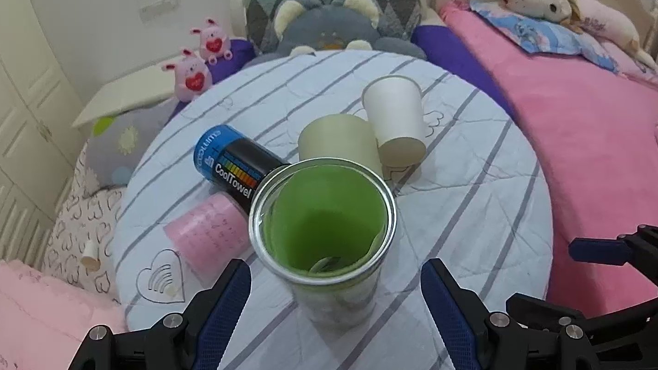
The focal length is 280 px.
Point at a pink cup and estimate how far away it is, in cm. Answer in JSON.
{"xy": [206, 235], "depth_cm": 21.6}
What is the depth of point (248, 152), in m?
0.257
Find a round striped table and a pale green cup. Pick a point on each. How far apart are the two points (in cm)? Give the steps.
Round striped table: at (478, 235), depth ≈ 24.1 cm
Pale green cup: at (340, 143), depth ≈ 23.8 cm
Difference in the image plane ≈ 15.4 cm
Depth difference = 24.1 − 23.8 = 0.3 cm
Distance = √(difference in the image plane² + depth difference²) = √(15.4² + 0.3²) = 15.4 cm
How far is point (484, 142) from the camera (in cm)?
30.9
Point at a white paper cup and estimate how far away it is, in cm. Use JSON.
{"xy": [395, 120], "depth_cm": 27.2}
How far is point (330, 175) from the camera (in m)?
0.148
